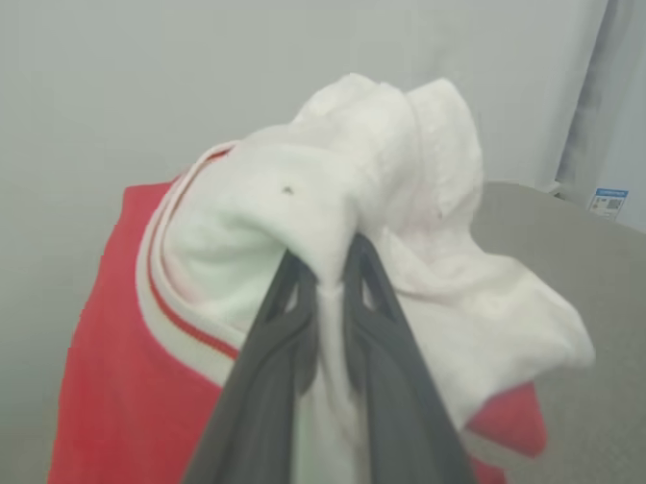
- Of pixel (x=509, y=107) and pixel (x=12, y=459), which has the smaller depth?
A) pixel (x=509, y=107) B) pixel (x=12, y=459)
- B
- Which of these is closer to the viewer: pixel (x=482, y=25) or pixel (x=526, y=155)?
A) pixel (x=482, y=25) B) pixel (x=526, y=155)
- A
- How far does pixel (x=644, y=333) lie from the point of view of this shot?
A) 35.6 centimetres B) 17.6 centimetres
- A
- Of pixel (x=178, y=145) and pixel (x=423, y=11), which has the smaller depth?
A) pixel (x=423, y=11) B) pixel (x=178, y=145)
- B
- How far apart are pixel (x=178, y=145) and pixel (x=526, y=155) in real space, point to point?
A) 30.2 centimetres B) 18.8 centimetres C) 48.7 centimetres D) 78.5 centimetres
- D
- If you measured straight from pixel (x=482, y=25) to pixel (x=12, y=459) with a ruler, what would you get?
A) 74.5 centimetres B) 211.9 centimetres C) 125.6 centimetres
- A
